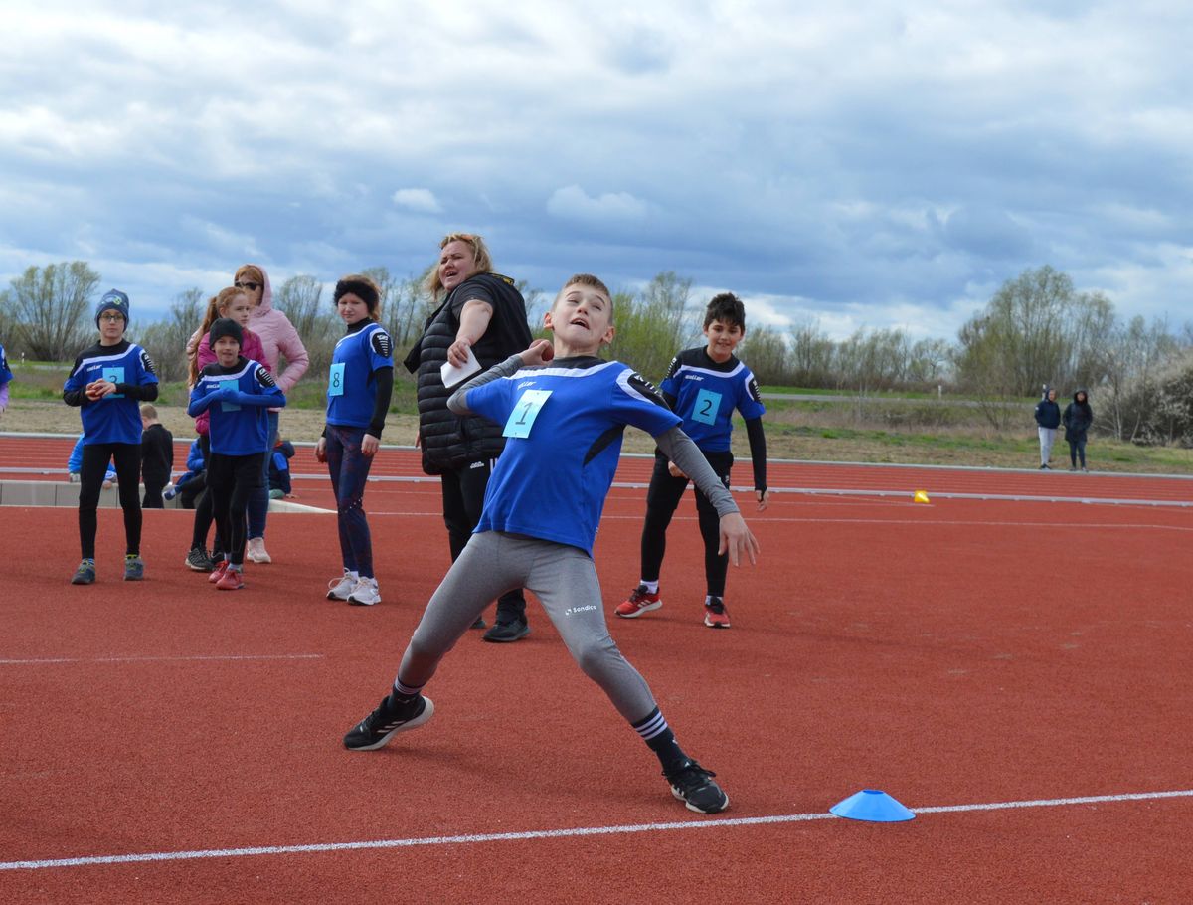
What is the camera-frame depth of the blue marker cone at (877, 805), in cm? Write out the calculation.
Opposite edges: (830, 808), (915, 818)
Real size parallel to the image plane ≈ 28.0 cm
Size in the image = √((915 − 830)² + (818 − 808)²) = 86 px
Focal length ≈ 1310 px
Distance = focal length × real size ÷ size in the image = 1310 × 28.0 ÷ 86 = 426.5 cm
